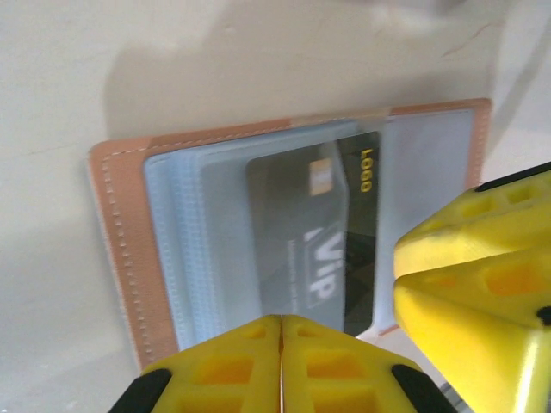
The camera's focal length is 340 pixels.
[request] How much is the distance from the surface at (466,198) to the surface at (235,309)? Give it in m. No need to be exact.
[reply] Around 0.08 m.
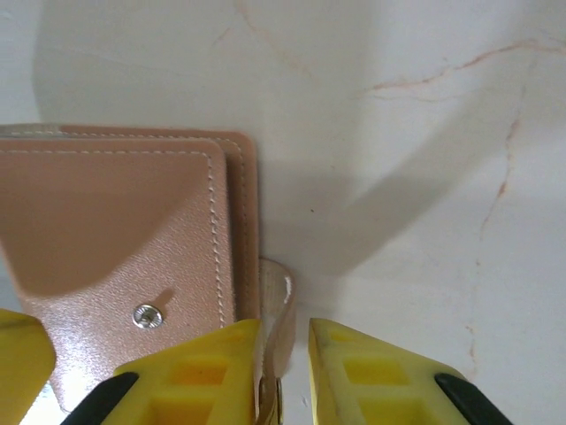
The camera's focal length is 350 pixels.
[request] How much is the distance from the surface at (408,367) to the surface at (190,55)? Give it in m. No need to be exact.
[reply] Around 0.09 m.
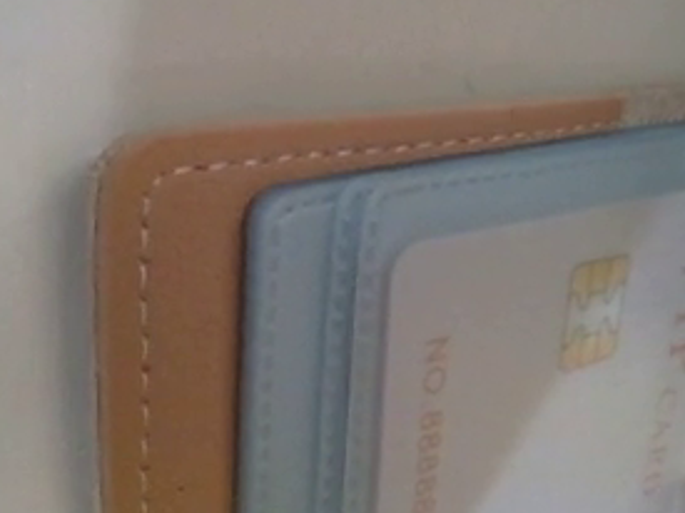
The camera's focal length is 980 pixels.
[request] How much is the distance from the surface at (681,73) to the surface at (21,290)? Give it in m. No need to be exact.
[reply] Around 0.08 m.
